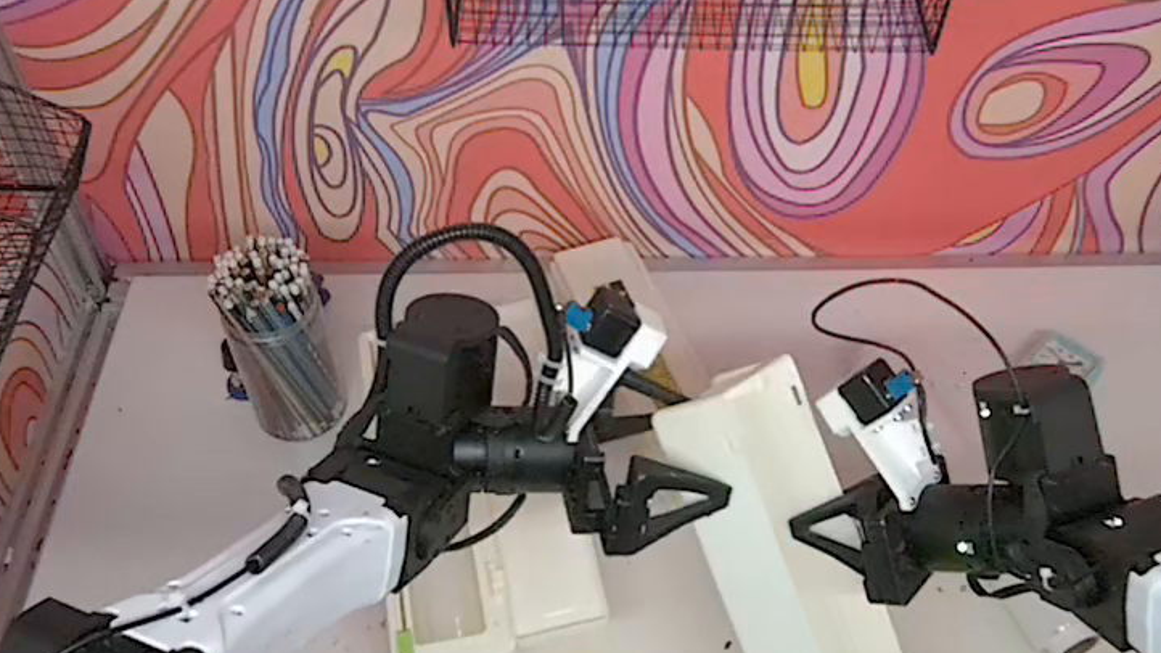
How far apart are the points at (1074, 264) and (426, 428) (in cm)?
85.1
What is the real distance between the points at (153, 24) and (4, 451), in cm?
41.7
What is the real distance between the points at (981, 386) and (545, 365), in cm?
26.4
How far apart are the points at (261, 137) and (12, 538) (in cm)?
43.8
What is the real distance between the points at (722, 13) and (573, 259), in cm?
29.2
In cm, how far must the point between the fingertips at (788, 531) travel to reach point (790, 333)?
16.6
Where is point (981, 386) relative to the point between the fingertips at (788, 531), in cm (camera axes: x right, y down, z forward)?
9.6, -10.4, -12.9
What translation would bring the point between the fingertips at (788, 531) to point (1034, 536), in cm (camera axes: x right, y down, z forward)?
11.5, -1.8, -16.5
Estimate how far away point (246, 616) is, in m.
0.527
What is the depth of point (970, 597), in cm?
75.8
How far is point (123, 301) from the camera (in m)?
1.218
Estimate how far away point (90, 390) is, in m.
1.142
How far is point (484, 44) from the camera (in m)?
1.079
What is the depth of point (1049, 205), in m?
1.220
